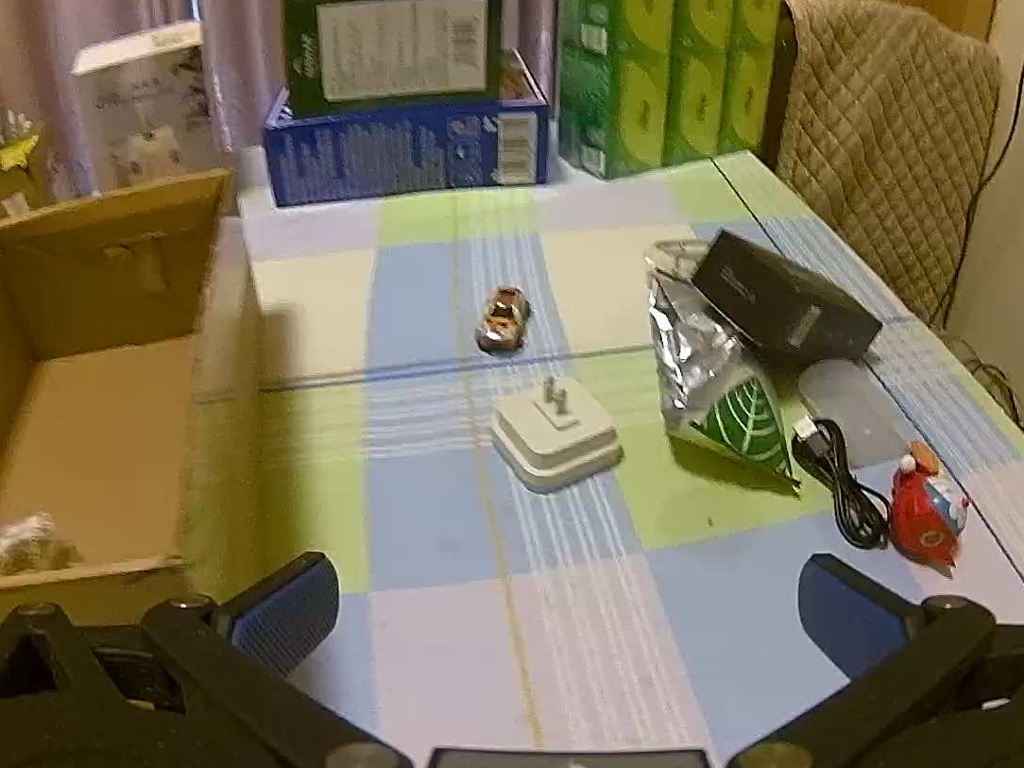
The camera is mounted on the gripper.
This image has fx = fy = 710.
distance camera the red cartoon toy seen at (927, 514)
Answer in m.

I'd say 0.346 m.

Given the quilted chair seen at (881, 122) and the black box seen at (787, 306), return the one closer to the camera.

The black box sits closer.

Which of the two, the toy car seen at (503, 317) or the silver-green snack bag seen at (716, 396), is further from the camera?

The toy car is the farther one.

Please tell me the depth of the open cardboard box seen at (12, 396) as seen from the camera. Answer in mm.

Somewhere near 405 mm.

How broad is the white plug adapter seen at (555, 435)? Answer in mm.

Just about 66 mm.

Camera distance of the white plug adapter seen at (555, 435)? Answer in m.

The camera is 0.399 m from the white plug adapter seen at (555, 435).

